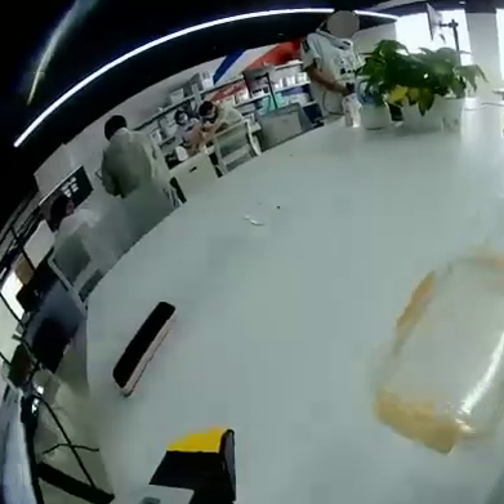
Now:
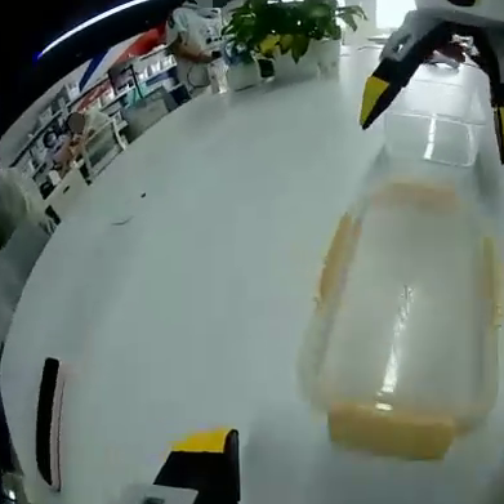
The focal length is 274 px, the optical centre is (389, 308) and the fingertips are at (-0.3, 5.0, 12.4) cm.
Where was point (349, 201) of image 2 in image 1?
[442, 257]
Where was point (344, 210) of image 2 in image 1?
[435, 265]
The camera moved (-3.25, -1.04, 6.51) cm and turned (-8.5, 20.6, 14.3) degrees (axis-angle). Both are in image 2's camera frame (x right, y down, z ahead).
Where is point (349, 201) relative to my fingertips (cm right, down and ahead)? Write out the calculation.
In image 1: (442, 257)
Lens distortion: too large to triangulate
Estimated depth ≈ 22.3 cm
Right of the camera ≈ -3.4 cm
Down from the camera ≈ -9.3 cm
Offset = (right, down, depth) - fingertips = (-3.4, -9.3, 22.3) - (-0.3, 5.0, 12.4) = (-3.1, -14.3, 9.9) cm
Between the fingers? no
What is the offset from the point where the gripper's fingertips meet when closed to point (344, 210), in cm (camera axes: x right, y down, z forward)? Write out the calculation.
In image 1: (435, 265)
Lens distortion: too large to triangulate
Estimated depth ≈ 21.7 cm
Right of the camera ≈ -3.7 cm
Down from the camera ≈ -8.2 cm
Offset = (right, down, depth) - fingertips = (-3.7, -8.2, 21.7) - (-0.3, 5.0, 12.4) = (-3.4, -13.2, 9.3) cm
Between the fingers? no
